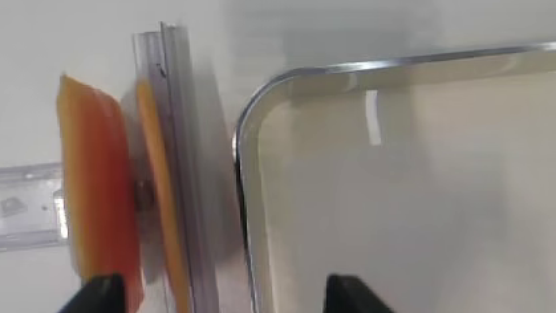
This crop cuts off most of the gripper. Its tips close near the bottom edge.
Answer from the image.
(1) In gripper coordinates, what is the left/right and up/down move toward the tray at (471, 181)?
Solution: right: 10.7 cm, then down: 4.2 cm
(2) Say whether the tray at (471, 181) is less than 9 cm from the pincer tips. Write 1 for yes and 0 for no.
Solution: 0
